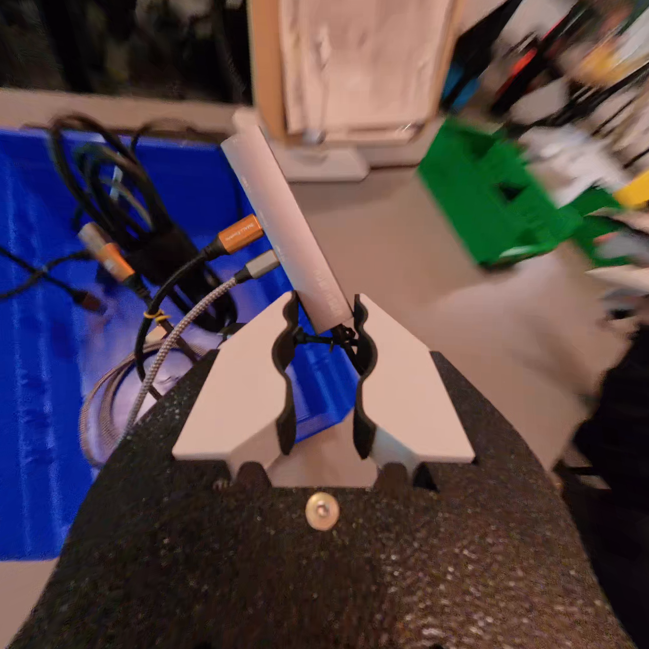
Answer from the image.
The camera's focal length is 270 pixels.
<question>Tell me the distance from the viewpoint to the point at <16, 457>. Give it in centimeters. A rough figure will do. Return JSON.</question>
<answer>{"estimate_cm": 15}</answer>
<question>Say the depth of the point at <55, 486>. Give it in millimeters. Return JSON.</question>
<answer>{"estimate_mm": 169}</answer>
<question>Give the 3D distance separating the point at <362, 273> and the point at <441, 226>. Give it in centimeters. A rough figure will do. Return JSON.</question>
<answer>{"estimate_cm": 26}</answer>
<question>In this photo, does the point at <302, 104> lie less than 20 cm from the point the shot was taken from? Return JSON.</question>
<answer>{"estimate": false}</answer>
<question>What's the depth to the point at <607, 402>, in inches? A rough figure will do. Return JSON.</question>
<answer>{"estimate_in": 16}</answer>
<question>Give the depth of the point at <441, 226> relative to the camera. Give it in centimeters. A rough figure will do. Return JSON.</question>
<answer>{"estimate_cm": 56}</answer>
